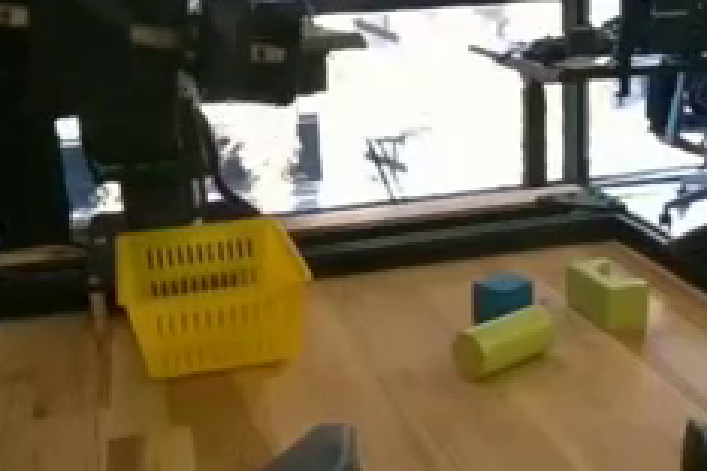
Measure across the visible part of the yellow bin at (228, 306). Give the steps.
Physical size ~ 10.2 cm
Edges: (129, 308), (303, 288)
Size in the image = sqrt((303 - 129)**2 + (308 - 288)**2) = 175 px
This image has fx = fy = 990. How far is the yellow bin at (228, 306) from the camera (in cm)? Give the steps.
Distance = focal length * physical size / size in the image = 990 * 10.2 / 175 = 57.7 cm
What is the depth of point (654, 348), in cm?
61.6
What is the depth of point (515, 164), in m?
3.576
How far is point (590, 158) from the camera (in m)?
3.440
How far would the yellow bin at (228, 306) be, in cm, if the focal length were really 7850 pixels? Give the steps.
Distance = focal length * physical size / size in the image = 7850 * 10.2 / 175 = 457.5 cm
